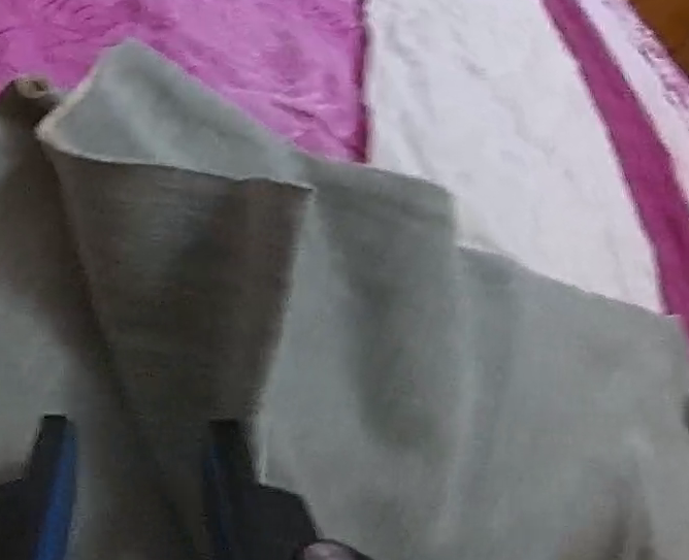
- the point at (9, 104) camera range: 146 mm.
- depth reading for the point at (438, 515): 187 mm.
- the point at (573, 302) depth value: 295 mm.
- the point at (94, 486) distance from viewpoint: 128 mm.
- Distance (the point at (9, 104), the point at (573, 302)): 256 mm.
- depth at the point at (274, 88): 254 mm.
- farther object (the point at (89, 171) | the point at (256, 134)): The point at (256, 134).
